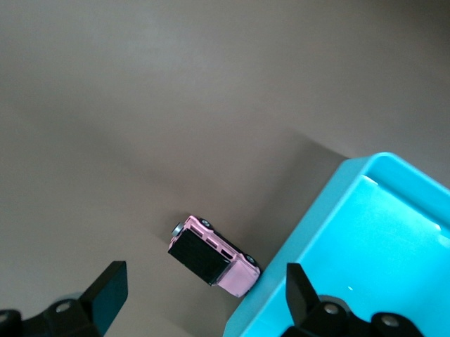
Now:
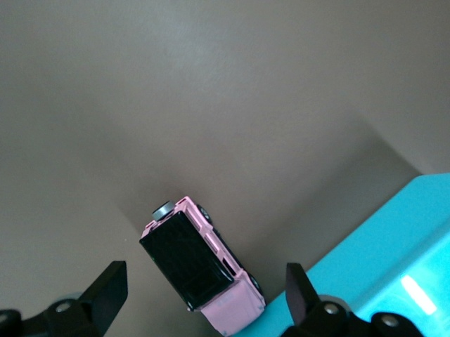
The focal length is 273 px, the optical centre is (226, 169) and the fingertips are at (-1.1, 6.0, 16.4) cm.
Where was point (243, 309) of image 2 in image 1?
[244, 278]
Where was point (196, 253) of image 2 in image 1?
[203, 251]
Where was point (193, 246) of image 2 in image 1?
[199, 248]
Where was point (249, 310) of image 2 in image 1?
[248, 278]
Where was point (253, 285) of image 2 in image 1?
[247, 261]
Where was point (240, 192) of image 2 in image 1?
[226, 202]
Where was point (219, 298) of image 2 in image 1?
[226, 274]
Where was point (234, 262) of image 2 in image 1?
[231, 249]
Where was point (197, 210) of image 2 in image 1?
[199, 223]
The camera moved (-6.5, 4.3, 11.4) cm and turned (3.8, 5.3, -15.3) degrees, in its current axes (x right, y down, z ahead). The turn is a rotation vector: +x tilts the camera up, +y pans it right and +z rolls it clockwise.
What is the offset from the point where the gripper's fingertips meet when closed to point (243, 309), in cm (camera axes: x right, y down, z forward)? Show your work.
In image 1: (244, 278)
Lens distortion: small
With the camera's turn undone = (244, 278) rotated by (-3.8, -5.3, 15.3) degrees = (186, 297)
Shift in x = 186 − 243 = -57 px
Pixels from centre = 186 − 226 = -40 px
Depth = (focal length × move right − pixels from centre × move ahead) / shift = (273 × (-6.5) − (-40) × 11.4) / (-57) = (-1774.5 − (-456)) / (-57) = -1318.5 / (-57) = 23.1 cm
Right of the camera = (x − centre x) × depth / focal length = (243 − 226) × 23.1 / 273 = 1.4 cm
Down from the camera = (y − centre y) × depth / focal length = (309 − 169) × 23.1 / 273 = 11.8 cm
From the fingertips = (right, down, depth) − fingertips = (1.4, 11.8, 23.1) − (-1.1, 6.0, 16.4) = (2.5, 5.8, 6.7) cm
Would closing now pinch that exact spot? no
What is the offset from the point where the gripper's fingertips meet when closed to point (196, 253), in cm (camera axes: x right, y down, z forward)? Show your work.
In image 1: (203, 251)
Lens distortion: small
With the camera's turn undone = (203, 251) rotated by (-3.8, -5.3, 15.3) degrees = (153, 260)
Shift in x = 153 − 196 = -43 px
Pixels from centre = 153 − 226 = -73 px
Depth = (focal length × move right − pixels from centre × move ahead) / shift = (273 × (-6.5) − (-73) × 11.4) / (-43) = (-1774.5 − (-832.2)) / (-43) = -942.3 / (-43) = 21.9 cm
Right of the camera = (x − centre x) × depth / focal length = (196 − 226) × 21.9 / 273 = -2.4 cm
Down from the camera = (y − centre y) × depth / focal length = (253 − 169) × 21.9 / 273 = 6.7 cm
From the fingertips = (right, down, depth) − fingertips = (-2.4, 6.7, 21.9) − (-1.1, 6.0, 16.4) = (-1.3, 0.7, 5.5) cm
Would closing now pinch that exact spot? no
